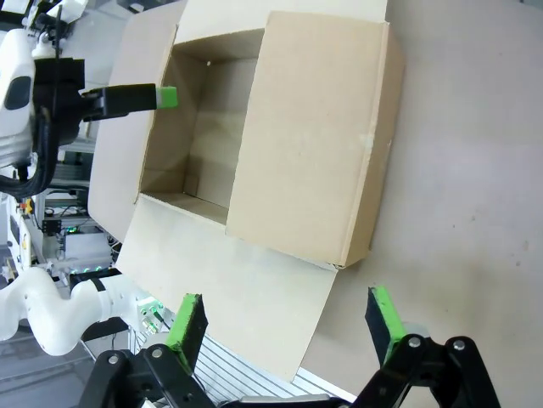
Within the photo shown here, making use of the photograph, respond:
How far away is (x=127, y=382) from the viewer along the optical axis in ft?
0.291

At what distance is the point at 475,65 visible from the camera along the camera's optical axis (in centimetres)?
27.0

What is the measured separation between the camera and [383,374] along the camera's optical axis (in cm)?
8.3

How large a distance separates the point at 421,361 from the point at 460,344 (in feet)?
0.056

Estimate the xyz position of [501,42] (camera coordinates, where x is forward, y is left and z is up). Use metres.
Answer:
(0.242, -0.272, 0.199)

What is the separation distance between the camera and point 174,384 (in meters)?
0.081

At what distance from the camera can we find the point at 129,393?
8.9 cm

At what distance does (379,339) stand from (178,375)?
3.30 inches

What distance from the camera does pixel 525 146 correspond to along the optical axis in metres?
0.243

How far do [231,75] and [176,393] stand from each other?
0.449m

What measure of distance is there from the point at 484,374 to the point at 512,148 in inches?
11.57

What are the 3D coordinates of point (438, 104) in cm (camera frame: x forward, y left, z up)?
(30.8, -20.0, 12.6)

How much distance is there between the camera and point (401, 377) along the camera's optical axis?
3.12 inches

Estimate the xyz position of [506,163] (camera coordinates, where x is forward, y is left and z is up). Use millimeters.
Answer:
(261, -259, 54)

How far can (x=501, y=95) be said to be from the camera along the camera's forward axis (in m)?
0.255

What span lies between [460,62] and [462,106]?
0.184 feet

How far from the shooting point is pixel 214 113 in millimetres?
458
